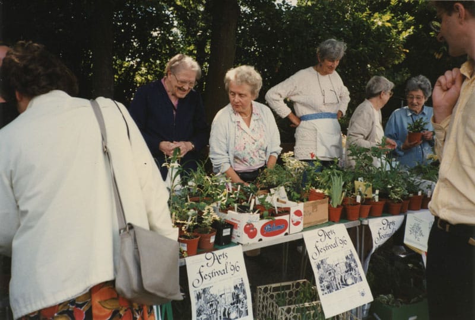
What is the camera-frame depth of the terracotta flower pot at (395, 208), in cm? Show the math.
Opposite edges: (387, 206), (401, 206)
Actual size across the view ≈ 10.3 cm
Apparent size = 401 - 387 = 14 px
Focal length ≈ 390 px
Distance = focal length · actual size / apparent size = 390 · 10.3 / 14 = 286.9 cm
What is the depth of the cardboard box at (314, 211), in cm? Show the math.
Opposite edges: (327, 198), (303, 227)
Actual size across the view ≈ 23.8 cm
Apparent size = √((327 - 303)² + (227 - 198)²) = 38 px
Distance = focal length · actual size / apparent size = 390 · 23.8 / 38 = 244.3 cm
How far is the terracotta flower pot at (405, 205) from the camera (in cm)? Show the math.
Opposite edges: (406, 199), (403, 213)
Actual size across the view ≈ 10.4 cm
Apparent size = √((406 - 403)² + (213 - 199)²) = 14 px
Distance = focal length · actual size / apparent size = 390 · 10.4 / 14 = 289.7 cm
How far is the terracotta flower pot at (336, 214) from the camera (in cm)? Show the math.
Opposite edges: (335, 207), (335, 222)
Actual size across the view ≈ 10.1 cm
Apparent size = 222 - 207 = 15 px
Distance = focal length · actual size / apparent size = 390 · 10.1 / 15 = 262.6 cm
